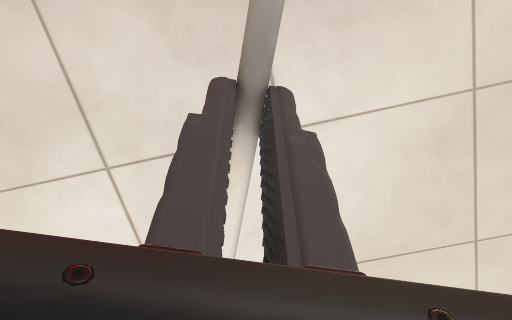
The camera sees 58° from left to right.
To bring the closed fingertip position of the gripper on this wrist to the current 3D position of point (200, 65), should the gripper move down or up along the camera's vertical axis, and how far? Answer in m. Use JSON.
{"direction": "up", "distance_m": 0.051}

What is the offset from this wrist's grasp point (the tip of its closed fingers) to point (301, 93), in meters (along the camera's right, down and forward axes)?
(0.041, -0.031, 0.172)

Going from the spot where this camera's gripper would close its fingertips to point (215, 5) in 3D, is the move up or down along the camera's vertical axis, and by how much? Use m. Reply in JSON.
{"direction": "up", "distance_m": 0.092}

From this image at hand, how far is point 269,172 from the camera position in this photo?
0.152 m

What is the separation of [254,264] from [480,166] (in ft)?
1.277

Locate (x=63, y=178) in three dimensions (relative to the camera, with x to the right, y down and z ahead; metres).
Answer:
(-0.173, 0.017, 0.414)

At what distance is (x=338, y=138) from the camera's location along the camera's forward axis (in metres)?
0.398

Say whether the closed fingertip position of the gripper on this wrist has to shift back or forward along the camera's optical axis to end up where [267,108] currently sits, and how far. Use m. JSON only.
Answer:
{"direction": "back", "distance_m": 0.022}

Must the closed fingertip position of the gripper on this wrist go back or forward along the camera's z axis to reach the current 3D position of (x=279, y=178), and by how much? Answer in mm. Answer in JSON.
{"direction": "back", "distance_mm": 76}

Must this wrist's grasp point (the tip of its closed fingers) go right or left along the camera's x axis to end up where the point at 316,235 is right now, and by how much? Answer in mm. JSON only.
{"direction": "right", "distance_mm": 18}

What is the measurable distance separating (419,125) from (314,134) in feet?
0.857

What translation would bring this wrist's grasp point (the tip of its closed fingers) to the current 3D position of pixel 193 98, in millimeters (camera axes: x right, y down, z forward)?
(-48, -27, 173)

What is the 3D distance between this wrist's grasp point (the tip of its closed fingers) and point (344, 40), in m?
0.182

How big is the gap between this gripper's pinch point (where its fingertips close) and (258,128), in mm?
11

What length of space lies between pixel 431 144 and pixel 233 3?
0.207 metres

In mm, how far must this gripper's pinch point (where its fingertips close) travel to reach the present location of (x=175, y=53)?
177

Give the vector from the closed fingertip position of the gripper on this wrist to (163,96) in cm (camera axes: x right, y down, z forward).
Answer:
(-7.3, -2.8, 17.2)

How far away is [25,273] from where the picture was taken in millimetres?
69

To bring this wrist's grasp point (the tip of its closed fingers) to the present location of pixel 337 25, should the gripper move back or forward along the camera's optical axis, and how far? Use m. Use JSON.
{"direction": "forward", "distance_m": 0.146}

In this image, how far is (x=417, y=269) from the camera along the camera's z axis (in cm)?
46.8
